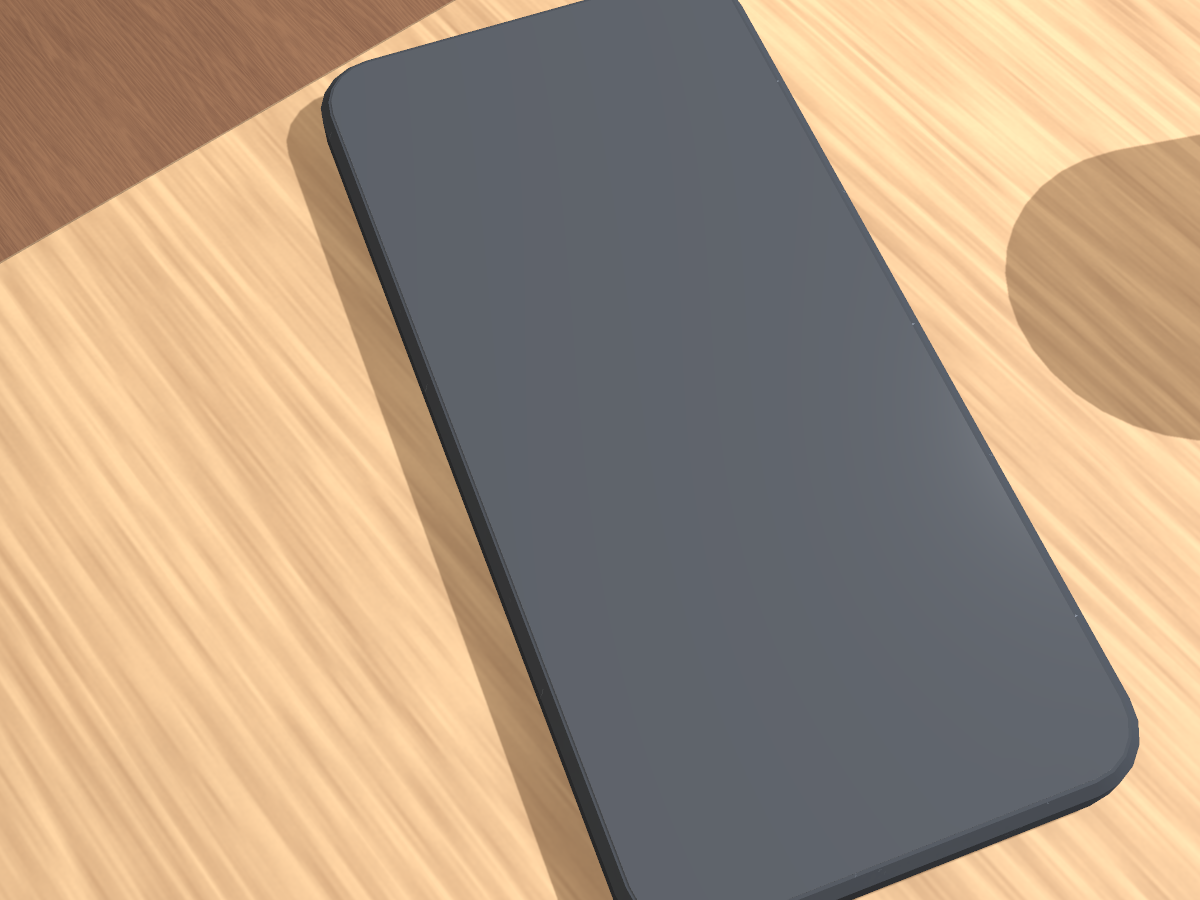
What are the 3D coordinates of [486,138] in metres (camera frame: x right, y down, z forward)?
(-0.019, -0.052, 0.264)

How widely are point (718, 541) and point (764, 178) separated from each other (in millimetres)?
66

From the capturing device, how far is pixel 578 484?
234mm

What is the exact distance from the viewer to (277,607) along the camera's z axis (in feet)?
0.765

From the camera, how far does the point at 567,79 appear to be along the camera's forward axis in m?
0.270

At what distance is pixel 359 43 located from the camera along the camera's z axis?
4.991ft

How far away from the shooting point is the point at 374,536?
23.9 centimetres

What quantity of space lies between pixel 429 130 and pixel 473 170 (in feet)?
0.037

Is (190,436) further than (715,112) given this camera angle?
No

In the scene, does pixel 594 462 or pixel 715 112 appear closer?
pixel 594 462

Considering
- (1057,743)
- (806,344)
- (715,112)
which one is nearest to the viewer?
(1057,743)

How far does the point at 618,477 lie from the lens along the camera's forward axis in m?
0.234

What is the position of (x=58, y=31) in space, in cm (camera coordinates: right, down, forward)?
(-51.8, -40.0, 152.5)

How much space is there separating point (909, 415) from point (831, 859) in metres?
0.069

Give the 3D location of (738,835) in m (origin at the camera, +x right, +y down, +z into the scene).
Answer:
(0.018, 0.051, 0.210)

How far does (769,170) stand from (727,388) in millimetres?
42

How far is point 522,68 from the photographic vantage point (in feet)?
0.890

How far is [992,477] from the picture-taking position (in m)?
0.235

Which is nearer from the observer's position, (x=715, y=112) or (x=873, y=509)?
(x=873, y=509)

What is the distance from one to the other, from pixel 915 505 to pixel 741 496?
0.083 ft

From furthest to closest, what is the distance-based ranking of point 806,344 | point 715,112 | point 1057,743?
1. point 715,112
2. point 806,344
3. point 1057,743

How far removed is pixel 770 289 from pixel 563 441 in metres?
0.042

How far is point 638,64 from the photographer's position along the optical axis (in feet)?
0.892
